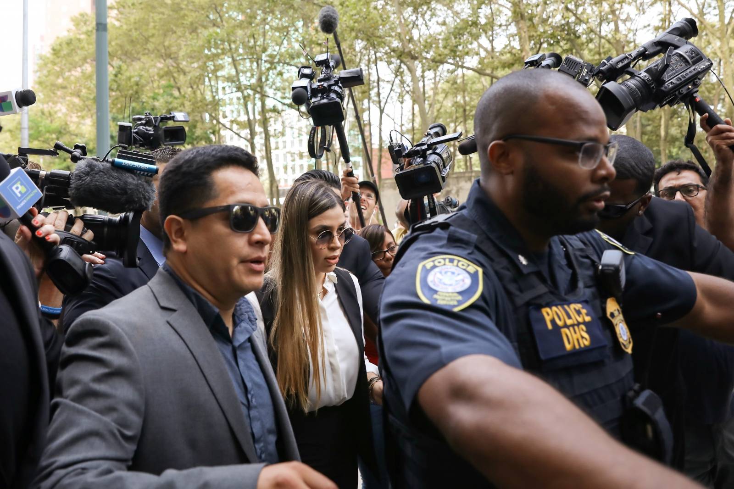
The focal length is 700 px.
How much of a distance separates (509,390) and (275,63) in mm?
22702

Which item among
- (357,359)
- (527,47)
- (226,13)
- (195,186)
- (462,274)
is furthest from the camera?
(226,13)

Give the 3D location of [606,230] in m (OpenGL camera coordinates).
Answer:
(1.06, 0.06, -3.10)

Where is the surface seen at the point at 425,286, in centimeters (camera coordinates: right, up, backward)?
(13, -9, -156)

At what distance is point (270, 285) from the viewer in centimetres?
340

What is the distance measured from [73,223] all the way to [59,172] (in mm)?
223

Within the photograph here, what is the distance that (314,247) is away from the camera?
11.6 ft

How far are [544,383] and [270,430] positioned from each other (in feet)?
3.63

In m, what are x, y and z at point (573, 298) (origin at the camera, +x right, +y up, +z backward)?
(0.55, -0.14, -1.88)

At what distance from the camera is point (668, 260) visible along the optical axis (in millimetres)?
3053

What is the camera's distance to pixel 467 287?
1.58 metres

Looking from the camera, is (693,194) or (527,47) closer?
(693,194)

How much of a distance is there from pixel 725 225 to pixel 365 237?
271cm

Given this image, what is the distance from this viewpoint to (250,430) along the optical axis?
205 centimetres

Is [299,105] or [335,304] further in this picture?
[299,105]

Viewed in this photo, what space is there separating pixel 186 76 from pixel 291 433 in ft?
75.3

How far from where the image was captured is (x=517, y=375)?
1317mm

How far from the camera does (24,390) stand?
1.88 meters

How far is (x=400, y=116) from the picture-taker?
28797 millimetres

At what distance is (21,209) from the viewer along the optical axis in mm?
2158

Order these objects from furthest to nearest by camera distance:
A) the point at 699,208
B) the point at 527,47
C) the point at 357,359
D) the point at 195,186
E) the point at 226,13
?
the point at 226,13 > the point at 527,47 > the point at 699,208 > the point at 357,359 > the point at 195,186

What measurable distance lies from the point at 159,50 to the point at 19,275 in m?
24.0

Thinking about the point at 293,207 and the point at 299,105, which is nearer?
the point at 293,207
